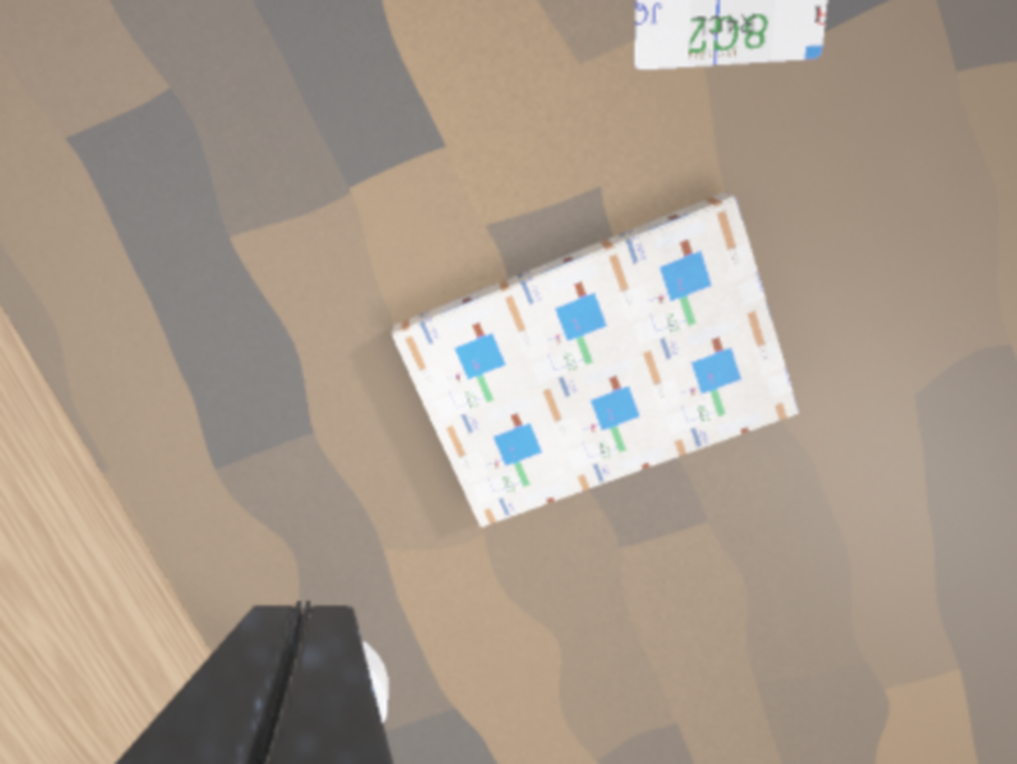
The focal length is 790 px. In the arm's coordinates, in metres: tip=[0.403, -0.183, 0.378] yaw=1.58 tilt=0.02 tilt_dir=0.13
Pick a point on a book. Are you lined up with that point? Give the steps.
Book: at (601, 362)
Where the gripper would land: (394, 219)
Offset right in the picture ~ 0.105 m
Offset up in the picture ~ -0.071 m
Picture right, in the arm's axes = (cos(yaw), sin(yaw)) = (cos(1.58), sin(1.58)) = (-0.009, 1.000)
Picture up, in the arm's axes = (-sin(yaw), cos(yaw)) = (-1.000, -0.009)
Move = offset right * picture right + offset up * picture up = 0.105 * (-0.009, 1.000) + (-0.071) * (-1.000, -0.009) = (0.070, 0.106) m
New position = tip + move = (0.403, -0.183) + (0.070, 0.106) = (0.473, -0.077) m
Length of the move = sqrt(0.070**2 + 0.106**2) = 0.127 m
Lined up (within 0.02 m)? 0.127 >= 0.02, so no
